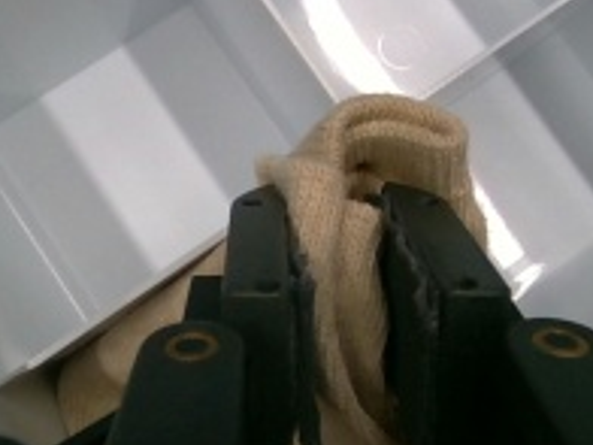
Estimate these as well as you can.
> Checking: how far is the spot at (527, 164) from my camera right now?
about 17.5cm
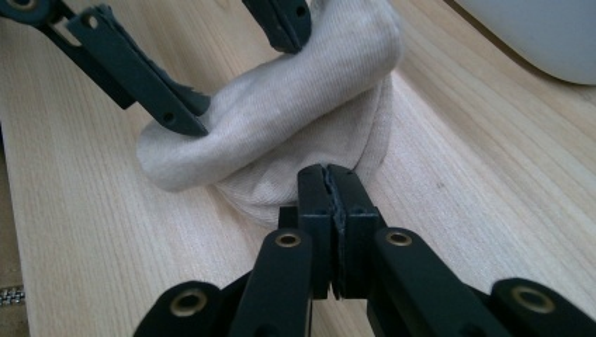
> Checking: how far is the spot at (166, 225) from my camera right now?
about 11.9cm
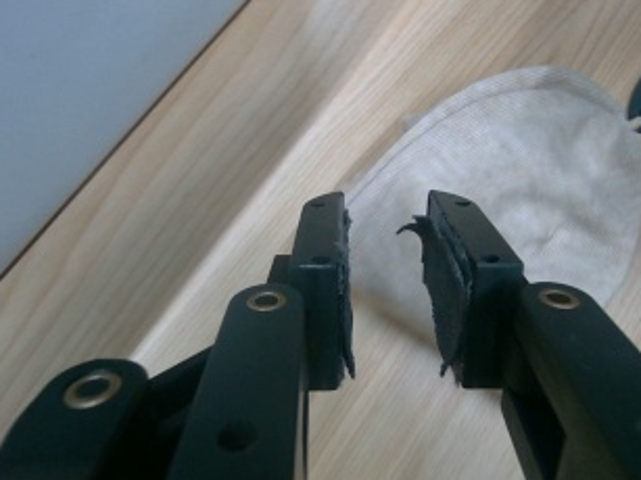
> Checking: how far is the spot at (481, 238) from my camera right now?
about 7.8cm
